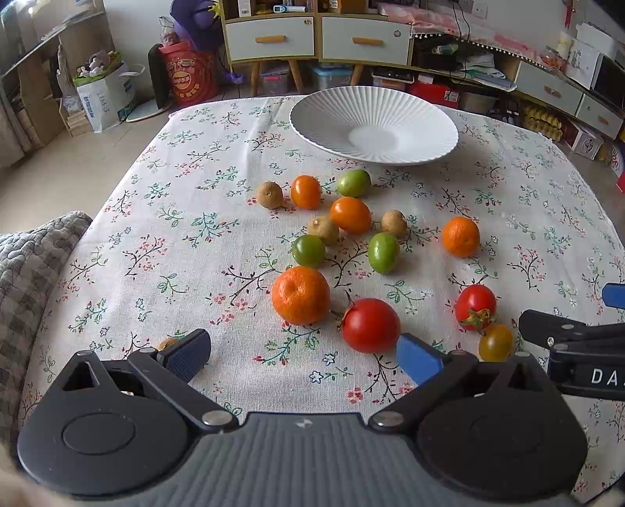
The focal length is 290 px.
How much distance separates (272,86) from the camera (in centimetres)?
112.3

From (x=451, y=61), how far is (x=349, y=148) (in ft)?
3.497

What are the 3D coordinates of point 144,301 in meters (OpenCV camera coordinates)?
(-0.138, 0.030, 0.226)

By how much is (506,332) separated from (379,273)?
0.116 meters

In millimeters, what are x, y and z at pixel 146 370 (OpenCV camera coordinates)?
(-50, 33, 78)

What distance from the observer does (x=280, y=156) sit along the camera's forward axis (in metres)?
0.329

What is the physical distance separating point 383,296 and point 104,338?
0.241 m

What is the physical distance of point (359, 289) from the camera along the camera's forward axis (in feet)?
0.750

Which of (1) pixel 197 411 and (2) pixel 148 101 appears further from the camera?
(2) pixel 148 101

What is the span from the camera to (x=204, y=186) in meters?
0.310

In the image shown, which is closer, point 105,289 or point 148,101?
point 105,289

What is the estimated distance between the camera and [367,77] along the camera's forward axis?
1098 mm

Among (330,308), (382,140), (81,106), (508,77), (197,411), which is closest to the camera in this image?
(197,411)

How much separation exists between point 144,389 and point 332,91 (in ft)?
1.373

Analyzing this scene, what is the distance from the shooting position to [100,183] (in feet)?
2.961

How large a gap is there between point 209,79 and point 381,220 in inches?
51.57

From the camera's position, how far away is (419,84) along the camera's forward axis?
3.286 feet

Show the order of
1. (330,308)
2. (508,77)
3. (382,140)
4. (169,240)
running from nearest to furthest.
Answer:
1. (330,308)
2. (169,240)
3. (382,140)
4. (508,77)

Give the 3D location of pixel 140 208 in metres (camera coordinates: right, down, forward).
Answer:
(-0.192, -0.069, 0.298)

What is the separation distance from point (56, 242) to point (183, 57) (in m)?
1.178

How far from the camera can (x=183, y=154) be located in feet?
1.160

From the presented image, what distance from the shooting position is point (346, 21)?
2.655ft

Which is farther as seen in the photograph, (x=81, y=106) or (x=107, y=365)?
(x=81, y=106)
